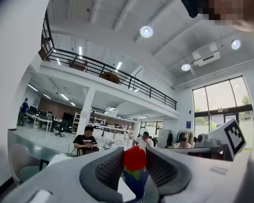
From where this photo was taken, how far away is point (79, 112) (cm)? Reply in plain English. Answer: The z-distance from the camera to point (79, 112) is 625.4 centimeters.
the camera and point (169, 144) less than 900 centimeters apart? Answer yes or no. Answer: yes
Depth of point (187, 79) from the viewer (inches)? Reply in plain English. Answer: The distance between the lens and point (187, 79) is 180.1 inches.
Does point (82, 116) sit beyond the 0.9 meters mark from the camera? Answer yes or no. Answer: yes
